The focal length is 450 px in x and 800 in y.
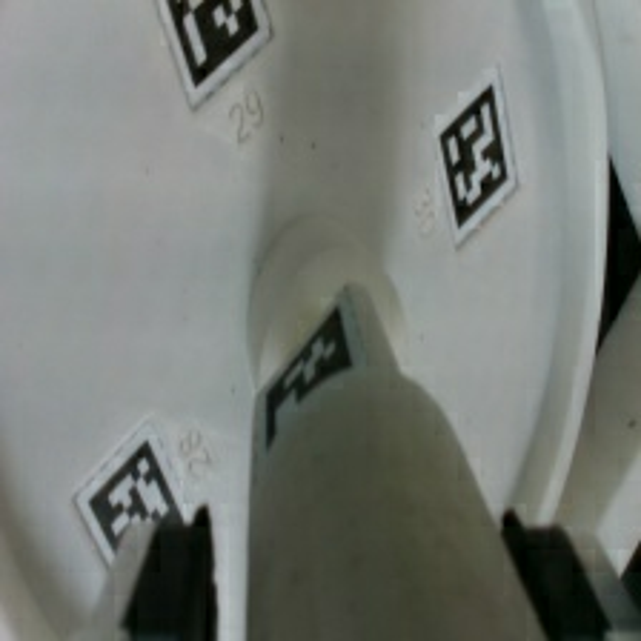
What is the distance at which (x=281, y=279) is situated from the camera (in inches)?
5.14

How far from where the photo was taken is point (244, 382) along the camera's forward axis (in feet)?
0.465

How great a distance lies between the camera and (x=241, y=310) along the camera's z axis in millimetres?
137

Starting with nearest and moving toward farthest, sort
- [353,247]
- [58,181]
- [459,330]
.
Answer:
[58,181]
[353,247]
[459,330]

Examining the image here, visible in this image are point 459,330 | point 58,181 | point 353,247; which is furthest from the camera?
point 459,330

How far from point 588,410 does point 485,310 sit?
0.178ft

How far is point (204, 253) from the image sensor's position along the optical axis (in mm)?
131

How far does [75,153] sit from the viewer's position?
0.388 feet

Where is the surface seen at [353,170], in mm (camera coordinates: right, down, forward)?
(9, -25, 139)

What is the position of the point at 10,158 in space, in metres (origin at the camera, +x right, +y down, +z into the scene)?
(-0.080, -0.022, 0.114)

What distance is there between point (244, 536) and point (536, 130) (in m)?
0.124

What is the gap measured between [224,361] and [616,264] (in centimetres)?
15.2

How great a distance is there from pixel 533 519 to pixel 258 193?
0.402ft

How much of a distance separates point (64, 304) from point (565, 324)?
163 millimetres

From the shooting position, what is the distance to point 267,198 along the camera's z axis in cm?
13.3

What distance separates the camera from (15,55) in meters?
0.111

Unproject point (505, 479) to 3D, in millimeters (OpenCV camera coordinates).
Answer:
(70, 36, 176)

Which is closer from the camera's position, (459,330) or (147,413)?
(147,413)

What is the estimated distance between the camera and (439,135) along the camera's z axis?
144 millimetres

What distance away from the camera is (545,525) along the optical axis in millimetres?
170

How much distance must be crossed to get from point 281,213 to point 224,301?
0.90 inches

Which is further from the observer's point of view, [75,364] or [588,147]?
[588,147]
